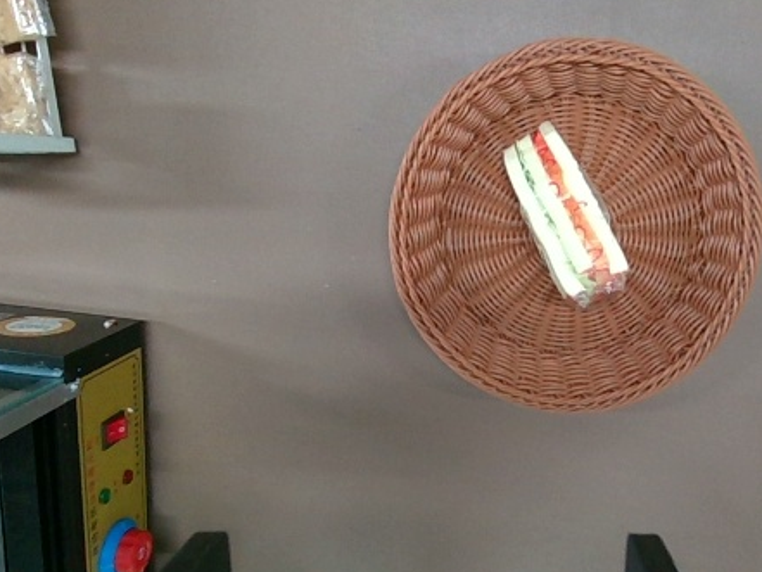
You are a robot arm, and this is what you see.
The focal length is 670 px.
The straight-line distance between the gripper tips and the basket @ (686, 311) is 445 millimetres.
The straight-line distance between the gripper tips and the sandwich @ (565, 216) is 349 millimetres.
